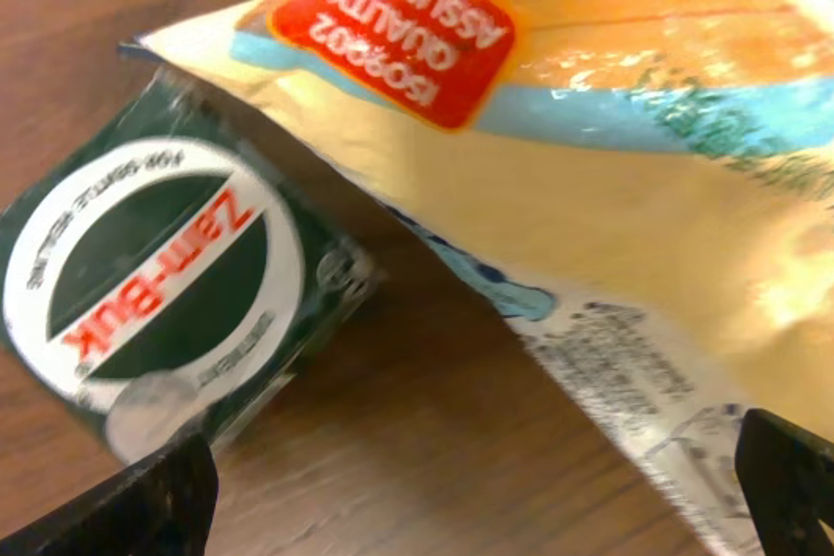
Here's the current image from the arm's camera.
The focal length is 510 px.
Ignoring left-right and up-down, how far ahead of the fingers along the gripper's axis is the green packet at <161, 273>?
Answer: Around 2.4 cm forward.
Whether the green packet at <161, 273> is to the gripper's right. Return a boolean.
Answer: False
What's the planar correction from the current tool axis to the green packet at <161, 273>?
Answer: It's 6.2 cm left and 2.9 cm up in the gripper's frame.
